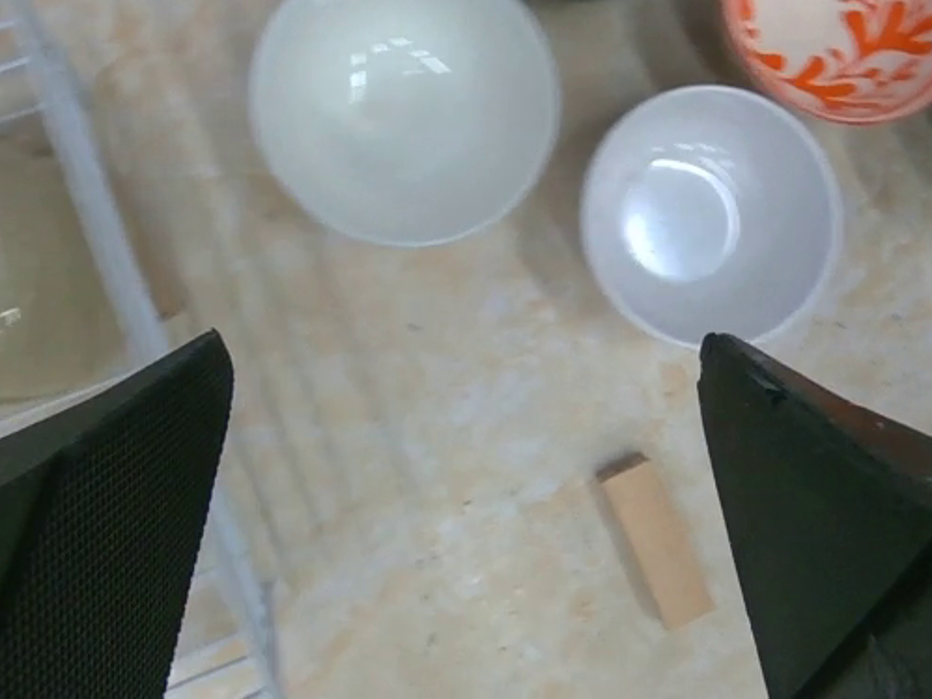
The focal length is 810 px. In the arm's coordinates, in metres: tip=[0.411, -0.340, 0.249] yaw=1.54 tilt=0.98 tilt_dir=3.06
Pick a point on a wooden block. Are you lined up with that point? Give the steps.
Wooden block: pixel (652, 522)
Going straight down, the gripper lands at: (425, 343)
Gap right in the picture: about 0.103 m
Gap up in the picture: about -0.080 m
Picture right, in the arm's axes = (cos(yaw), sin(yaw)) = (cos(1.54), sin(1.54)) = (0.031, 1.000)
Picture up, in the arm's axes = (-sin(yaw), cos(yaw)) = (-1.000, 0.031)
Move = gap right * picture right + gap up * picture up = 0.103 * (0.031, 1.000) + (-0.080) * (-1.000, 0.031) = (0.083, 0.101) m
Target = tip + move = (0.411, -0.340) + (0.083, 0.101) = (0.494, -0.239) m
Distance to move = sqrt(0.083^2 + 0.101^2) = 0.131 m
Lined up (within 0.02 m)? 0.131 >= 0.02, so no
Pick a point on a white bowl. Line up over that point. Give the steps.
White bowl: pixel (404, 86)
Going straight down, the gripper lands at: (425, 343)
Gap right in the picture: about -0.012 m
Gap up in the picture: about 0.114 m
Picture right, in the arm's axes = (cos(yaw), sin(yaw)) = (cos(1.54), sin(1.54)) = (0.031, 1.000)
Picture up, in the arm's axes = (-sin(yaw), cos(yaw)) = (-1.000, 0.031)
Move = gap right * picture right + gap up * picture up = -0.012 * (0.031, 1.000) + 0.114 * (-1.000, 0.031) = (-0.114, -0.008) m
Target = tip + move = (0.411, -0.340) + (-0.114, -0.008) = (0.297, -0.348) m
Distance to move = sqrt((-0.114)^2 + (-0.008)^2) = 0.114 m
Already lined up (within 0.02 m)? 0.114 >= 0.02, so no
